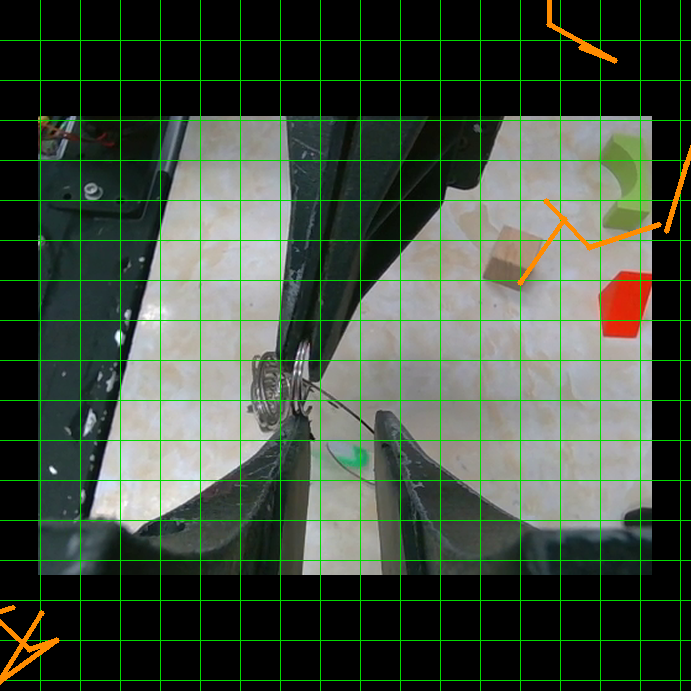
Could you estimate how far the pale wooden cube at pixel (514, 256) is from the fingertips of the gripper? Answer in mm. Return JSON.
{"estimate_mm": 268}
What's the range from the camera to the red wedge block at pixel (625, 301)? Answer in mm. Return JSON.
{"estimate_mm": 376}
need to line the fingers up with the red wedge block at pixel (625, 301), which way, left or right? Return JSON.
{"estimate": "right"}
